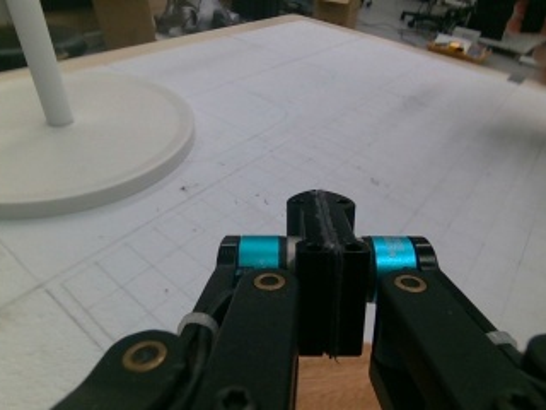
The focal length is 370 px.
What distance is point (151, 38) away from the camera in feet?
7.17

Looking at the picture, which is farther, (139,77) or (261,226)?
(139,77)

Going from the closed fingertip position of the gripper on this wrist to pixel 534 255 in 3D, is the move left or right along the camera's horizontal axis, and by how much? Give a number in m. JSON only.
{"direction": "right", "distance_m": 0.162}

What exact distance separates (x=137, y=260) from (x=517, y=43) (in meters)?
3.77

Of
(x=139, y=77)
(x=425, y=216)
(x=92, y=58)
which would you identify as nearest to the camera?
(x=425, y=216)

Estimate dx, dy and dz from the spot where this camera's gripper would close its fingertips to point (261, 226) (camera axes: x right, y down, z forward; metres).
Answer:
(-0.019, 0.006, 0.128)

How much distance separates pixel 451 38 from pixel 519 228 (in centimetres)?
305.9

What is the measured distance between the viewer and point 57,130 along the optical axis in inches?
11.38

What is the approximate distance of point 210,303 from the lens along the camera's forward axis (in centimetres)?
6.8

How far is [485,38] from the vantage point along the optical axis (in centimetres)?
299.1

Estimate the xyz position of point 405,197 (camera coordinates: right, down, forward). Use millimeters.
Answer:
(100, -6, 278)

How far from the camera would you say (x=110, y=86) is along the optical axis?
356 millimetres

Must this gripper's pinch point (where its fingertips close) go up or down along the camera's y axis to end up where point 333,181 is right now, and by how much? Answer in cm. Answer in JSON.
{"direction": "up", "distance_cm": 2.5}

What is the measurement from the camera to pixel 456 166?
1.048 ft

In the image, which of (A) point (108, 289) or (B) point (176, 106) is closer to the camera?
(A) point (108, 289)

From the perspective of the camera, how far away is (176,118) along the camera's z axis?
12.65 inches

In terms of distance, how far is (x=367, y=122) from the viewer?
0.37 meters

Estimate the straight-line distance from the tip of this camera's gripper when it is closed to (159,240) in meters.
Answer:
0.14

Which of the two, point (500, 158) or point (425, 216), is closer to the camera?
point (425, 216)

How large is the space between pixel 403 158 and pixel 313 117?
0.326 ft

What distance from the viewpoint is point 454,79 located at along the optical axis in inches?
19.68

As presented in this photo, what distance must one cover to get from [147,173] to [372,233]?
0.16 meters

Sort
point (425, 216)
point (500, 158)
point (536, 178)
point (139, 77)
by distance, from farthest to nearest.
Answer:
point (139, 77) → point (500, 158) → point (536, 178) → point (425, 216)

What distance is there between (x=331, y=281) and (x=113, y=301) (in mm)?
153

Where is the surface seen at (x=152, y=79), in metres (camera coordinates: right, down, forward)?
(-0.131, -0.137, 0.405)

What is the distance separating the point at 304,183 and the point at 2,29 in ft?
4.06

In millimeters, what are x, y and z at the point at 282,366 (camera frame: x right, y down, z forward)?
(1, 21, 49)
